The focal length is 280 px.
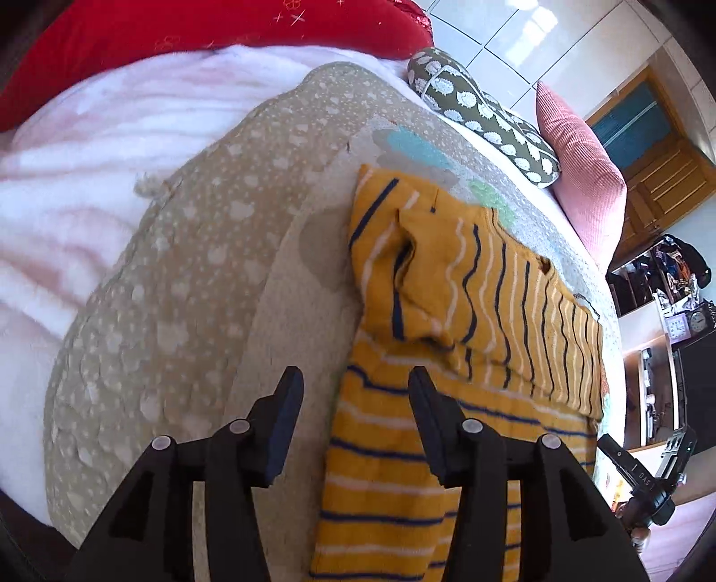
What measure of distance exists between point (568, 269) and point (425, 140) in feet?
1.065

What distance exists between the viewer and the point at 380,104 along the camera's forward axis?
305mm

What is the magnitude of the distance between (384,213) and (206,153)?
14.3 cm

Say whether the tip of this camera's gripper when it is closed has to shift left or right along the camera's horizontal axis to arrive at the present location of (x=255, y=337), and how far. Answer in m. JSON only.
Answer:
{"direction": "left", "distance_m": 0.054}

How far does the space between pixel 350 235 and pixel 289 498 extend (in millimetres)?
168

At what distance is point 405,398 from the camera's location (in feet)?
0.526

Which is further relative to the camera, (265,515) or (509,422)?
(509,422)

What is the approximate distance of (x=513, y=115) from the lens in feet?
1.629

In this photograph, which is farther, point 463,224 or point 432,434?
point 463,224

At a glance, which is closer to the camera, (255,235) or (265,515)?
(265,515)

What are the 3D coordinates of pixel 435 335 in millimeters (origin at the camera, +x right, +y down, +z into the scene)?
(46, 20, 155)

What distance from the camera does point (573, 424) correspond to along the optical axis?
0.232 m

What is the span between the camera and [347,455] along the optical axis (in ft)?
0.427

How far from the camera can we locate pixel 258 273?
6.19 inches

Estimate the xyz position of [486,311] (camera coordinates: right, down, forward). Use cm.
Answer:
(10.5, 0.8, 20.4)

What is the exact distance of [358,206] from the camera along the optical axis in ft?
0.651

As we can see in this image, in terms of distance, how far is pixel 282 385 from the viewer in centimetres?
9.9

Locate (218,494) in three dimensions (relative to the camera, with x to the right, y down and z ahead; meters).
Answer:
(-0.033, 0.046, 0.047)

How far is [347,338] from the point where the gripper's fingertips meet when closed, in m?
0.041

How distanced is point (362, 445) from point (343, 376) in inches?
1.62

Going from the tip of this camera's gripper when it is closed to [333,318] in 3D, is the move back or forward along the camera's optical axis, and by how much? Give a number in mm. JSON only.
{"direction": "forward", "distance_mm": 39}

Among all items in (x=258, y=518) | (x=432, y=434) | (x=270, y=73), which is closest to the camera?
(x=432, y=434)

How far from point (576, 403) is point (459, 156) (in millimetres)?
362

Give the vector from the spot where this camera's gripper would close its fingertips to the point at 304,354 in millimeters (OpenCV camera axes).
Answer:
(-29, -5, 21)

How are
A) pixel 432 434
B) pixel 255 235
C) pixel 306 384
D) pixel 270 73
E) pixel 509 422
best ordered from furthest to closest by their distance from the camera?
pixel 270 73 > pixel 509 422 > pixel 255 235 > pixel 306 384 > pixel 432 434

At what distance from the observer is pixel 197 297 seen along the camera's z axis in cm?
13.3

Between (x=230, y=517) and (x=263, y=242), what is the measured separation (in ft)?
0.505
